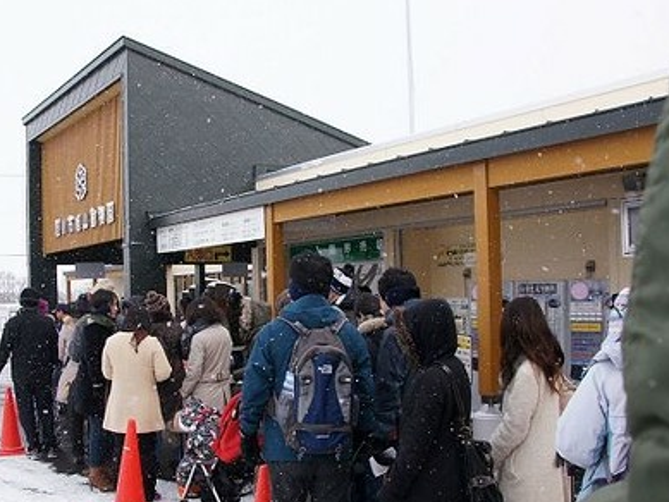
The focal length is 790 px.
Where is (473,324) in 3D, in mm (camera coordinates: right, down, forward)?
(1901, 1007, 11008)

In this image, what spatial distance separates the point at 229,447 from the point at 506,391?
2.51 meters

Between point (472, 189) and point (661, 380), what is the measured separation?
24.6 feet

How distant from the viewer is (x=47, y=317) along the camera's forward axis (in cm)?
963

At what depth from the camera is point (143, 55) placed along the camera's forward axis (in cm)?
1567

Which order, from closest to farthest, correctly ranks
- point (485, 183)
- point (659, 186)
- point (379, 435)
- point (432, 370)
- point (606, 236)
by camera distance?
point (659, 186) < point (432, 370) < point (379, 435) < point (485, 183) < point (606, 236)

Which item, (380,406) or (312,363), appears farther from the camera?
(380,406)

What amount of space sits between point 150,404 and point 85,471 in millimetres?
2090

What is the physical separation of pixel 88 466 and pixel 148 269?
22.2 ft

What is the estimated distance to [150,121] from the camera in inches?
614

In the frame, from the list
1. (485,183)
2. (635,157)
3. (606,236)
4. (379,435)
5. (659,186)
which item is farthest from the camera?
(606,236)

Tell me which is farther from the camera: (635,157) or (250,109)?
(250,109)

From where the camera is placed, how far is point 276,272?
11231 mm

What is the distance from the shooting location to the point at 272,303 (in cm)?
1119

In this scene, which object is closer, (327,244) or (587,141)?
(587,141)

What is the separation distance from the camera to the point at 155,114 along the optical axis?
51.5 ft

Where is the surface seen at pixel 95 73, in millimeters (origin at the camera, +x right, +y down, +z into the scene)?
(-5352, -3992, 17359)

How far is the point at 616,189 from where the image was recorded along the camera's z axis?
30.0 ft

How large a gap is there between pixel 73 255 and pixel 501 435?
20.2m

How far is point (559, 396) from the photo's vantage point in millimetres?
4541

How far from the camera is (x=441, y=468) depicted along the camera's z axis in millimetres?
4167

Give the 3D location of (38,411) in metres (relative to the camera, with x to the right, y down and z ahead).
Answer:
(-3.67, 1.99, 9.45)

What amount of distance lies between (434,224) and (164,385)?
5.47 metres
